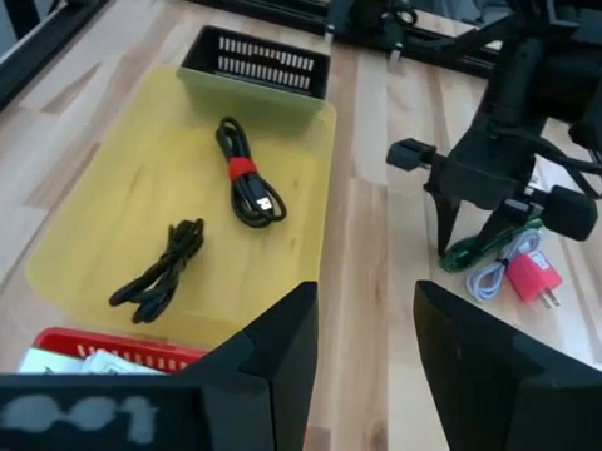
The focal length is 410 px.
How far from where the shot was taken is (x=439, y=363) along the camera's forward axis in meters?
0.085

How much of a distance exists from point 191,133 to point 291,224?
0.157m

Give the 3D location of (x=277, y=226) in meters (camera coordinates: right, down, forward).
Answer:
(-0.022, 0.001, 0.397)

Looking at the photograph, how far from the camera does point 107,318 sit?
30.8cm

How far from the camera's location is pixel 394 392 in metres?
0.317

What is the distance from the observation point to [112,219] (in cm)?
37.0

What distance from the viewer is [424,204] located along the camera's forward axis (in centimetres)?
45.0

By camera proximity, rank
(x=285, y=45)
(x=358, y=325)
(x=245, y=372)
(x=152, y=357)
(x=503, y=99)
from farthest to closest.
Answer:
(x=285, y=45) → (x=358, y=325) → (x=503, y=99) → (x=152, y=357) → (x=245, y=372)

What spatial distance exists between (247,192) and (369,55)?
0.365 meters

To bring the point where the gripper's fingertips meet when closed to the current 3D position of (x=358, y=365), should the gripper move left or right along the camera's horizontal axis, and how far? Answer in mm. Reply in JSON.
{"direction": "right", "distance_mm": 28}

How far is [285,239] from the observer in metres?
0.389

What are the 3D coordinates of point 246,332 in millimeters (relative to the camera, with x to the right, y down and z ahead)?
(-10, 20, 76)

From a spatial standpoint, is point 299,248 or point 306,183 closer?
point 299,248

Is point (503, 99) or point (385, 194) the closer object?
point (503, 99)

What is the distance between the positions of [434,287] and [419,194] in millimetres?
376

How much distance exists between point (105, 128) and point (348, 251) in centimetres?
28.2

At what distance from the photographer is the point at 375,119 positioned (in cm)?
52.7

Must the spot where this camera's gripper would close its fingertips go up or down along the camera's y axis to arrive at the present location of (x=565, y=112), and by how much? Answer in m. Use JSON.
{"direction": "up", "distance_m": 0.103}

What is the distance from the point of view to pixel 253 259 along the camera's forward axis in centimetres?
37.0

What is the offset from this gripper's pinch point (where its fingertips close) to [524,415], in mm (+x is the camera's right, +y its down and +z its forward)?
(12, 7, -54)

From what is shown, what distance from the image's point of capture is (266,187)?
39.9 centimetres

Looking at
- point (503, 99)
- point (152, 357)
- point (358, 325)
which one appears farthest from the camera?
point (358, 325)

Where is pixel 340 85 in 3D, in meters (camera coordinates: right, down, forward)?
(0.055, -0.193, 0.559)

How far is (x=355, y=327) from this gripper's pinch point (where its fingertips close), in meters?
0.249

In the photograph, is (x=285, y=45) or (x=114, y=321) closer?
(x=114, y=321)

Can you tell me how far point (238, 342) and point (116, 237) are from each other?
32.5 cm

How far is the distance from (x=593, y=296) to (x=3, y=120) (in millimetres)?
630
